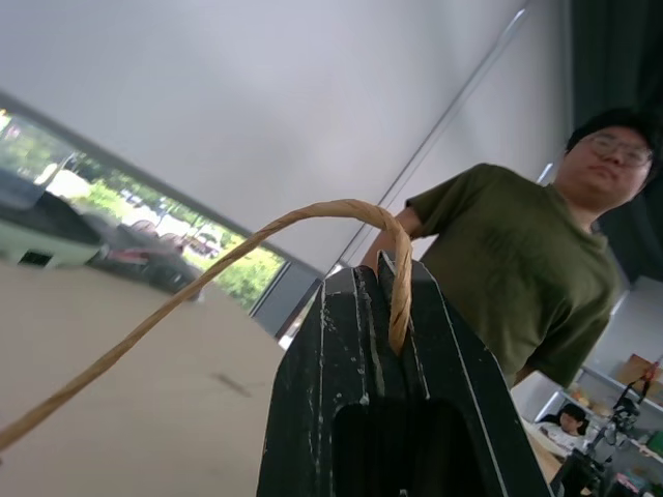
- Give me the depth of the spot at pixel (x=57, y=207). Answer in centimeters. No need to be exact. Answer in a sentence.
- The camera is separated from the spot at pixel (x=57, y=207) by 55 cm.
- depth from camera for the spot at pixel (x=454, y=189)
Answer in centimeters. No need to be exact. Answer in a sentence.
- The estimated depth of the spot at pixel (x=454, y=189) from the camera is 96 cm.
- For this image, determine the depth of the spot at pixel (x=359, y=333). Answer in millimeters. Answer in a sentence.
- The spot at pixel (x=359, y=333) is at a depth of 67 mm.
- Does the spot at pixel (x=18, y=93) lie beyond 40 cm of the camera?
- Yes.
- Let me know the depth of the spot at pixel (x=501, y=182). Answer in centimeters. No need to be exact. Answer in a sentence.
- The spot at pixel (x=501, y=182) sits 94 cm from the camera.
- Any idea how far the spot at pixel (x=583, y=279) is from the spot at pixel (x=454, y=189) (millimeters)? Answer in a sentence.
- Measured point to point, the spot at pixel (x=583, y=279) and the spot at pixel (x=454, y=189) are 342 mm apart.
